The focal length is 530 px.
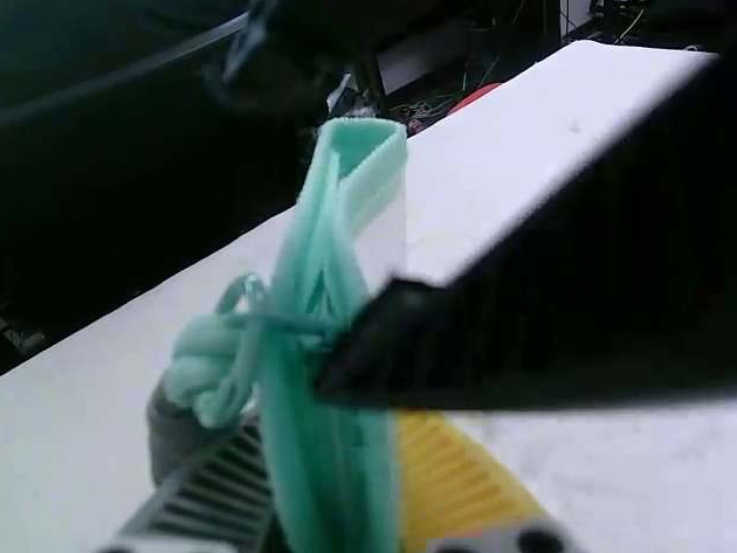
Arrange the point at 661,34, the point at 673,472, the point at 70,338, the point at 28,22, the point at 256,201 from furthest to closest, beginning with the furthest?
the point at 661,34
the point at 256,201
the point at 28,22
the point at 70,338
the point at 673,472

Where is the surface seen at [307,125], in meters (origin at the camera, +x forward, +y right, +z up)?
(0.768, -0.089, 0.219)

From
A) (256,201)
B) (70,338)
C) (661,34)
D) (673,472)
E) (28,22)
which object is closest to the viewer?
(673,472)

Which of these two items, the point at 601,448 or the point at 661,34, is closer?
the point at 601,448

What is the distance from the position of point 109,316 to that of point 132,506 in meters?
0.214

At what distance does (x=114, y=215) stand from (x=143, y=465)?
0.371 metres

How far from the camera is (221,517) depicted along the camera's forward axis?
8.7 centimetres

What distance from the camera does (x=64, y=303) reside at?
0.689 m

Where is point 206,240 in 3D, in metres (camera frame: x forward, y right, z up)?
(0.707, -0.216, 0.048)

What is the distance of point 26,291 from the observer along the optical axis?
2.192ft

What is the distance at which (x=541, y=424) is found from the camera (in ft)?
0.958

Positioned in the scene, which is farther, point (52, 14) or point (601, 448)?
point (52, 14)

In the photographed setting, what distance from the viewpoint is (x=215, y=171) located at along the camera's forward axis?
665 mm

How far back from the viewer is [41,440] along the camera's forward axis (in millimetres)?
380

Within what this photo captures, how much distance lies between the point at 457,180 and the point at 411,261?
126mm

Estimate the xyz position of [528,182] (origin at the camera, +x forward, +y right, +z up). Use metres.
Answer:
(0.483, 0.146, 0.085)

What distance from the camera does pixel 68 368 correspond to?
43.7 cm

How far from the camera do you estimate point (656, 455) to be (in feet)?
0.863

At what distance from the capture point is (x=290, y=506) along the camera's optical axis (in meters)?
0.090

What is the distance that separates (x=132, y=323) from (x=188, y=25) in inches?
16.12

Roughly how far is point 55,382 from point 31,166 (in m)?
0.228

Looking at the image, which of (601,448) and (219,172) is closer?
(601,448)

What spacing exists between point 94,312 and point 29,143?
0.277 m
